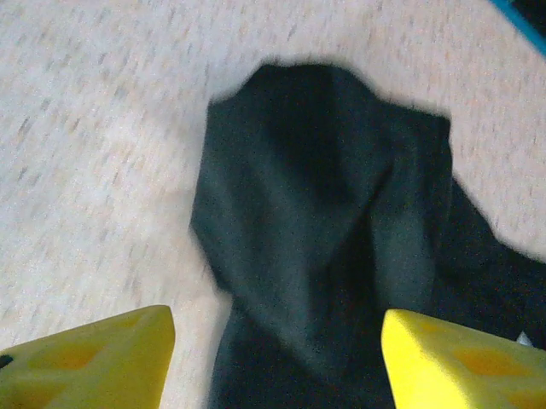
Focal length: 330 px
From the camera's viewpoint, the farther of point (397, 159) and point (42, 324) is point (42, 324).
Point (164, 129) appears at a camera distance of 0.20 m.
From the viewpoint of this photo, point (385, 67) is 0.24 m away.
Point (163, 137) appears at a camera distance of 0.19 m.
